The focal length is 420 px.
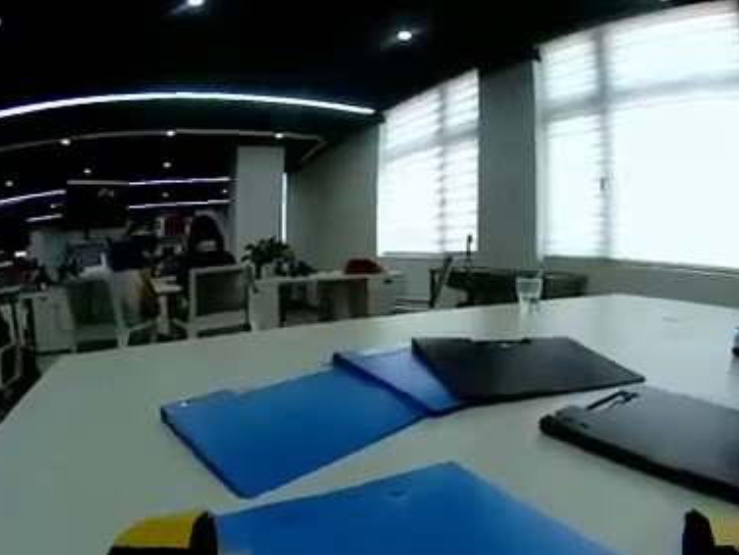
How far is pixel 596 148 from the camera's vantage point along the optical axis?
250.5 centimetres

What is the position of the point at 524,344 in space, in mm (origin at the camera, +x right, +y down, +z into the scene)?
(286, 122, 722)

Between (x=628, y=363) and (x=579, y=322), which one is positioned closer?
(x=628, y=363)

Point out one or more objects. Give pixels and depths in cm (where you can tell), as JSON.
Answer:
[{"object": "white table", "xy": [67, 475]}, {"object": "black clipboard", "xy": [704, 448], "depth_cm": 28.2}, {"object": "black folder", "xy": [528, 365], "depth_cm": 60.9}]

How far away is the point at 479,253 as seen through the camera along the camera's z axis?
12.193 feet

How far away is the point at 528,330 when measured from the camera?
3.192ft

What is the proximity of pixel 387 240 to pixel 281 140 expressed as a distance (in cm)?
287.0

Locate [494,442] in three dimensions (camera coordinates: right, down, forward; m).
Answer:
(0.128, 0.172, 0.394)

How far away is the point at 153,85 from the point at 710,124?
503.2 cm

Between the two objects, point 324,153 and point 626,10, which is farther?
point 324,153

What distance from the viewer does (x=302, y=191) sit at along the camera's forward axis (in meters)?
7.81

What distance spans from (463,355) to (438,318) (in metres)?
0.53

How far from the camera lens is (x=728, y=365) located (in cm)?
55.5

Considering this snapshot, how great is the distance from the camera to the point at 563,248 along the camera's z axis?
2840 millimetres

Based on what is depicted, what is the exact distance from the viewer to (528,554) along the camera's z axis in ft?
0.69

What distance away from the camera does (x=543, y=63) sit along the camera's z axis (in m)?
2.87

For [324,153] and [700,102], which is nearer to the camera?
[700,102]

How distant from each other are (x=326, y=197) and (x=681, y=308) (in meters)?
6.42
